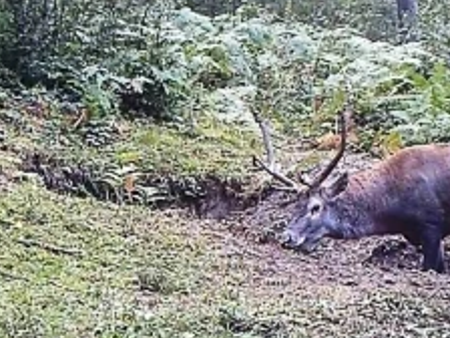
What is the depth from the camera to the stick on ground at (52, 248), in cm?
649.2
